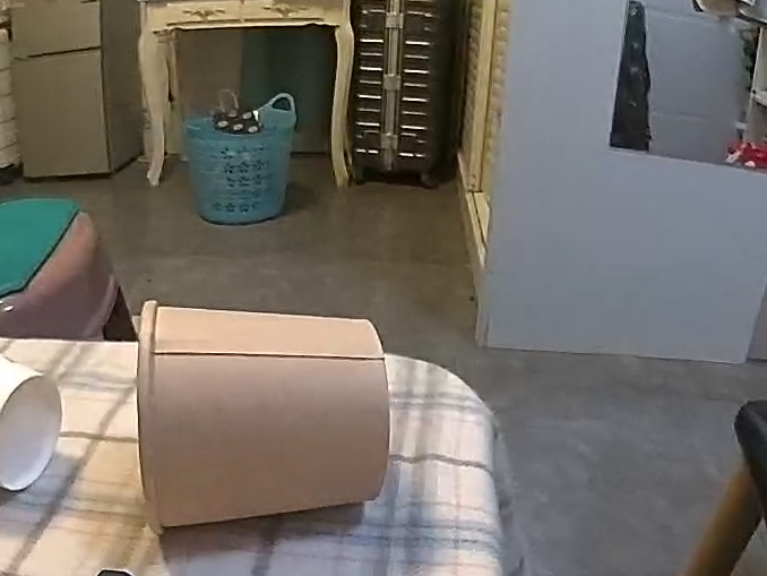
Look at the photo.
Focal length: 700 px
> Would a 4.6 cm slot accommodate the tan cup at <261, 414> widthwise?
No.
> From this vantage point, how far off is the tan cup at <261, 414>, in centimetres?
22.9 cm.
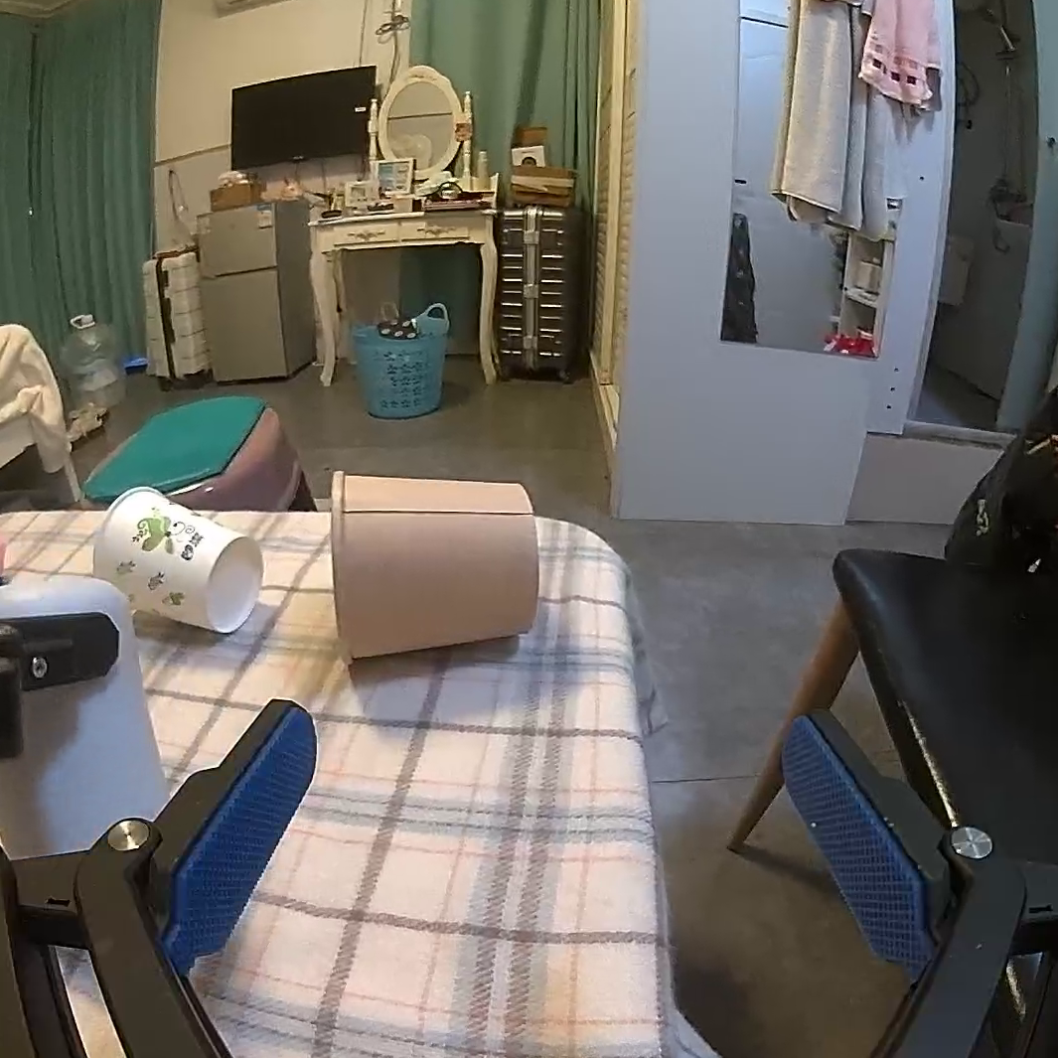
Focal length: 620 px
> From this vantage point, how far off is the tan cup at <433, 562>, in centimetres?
24.7 cm.
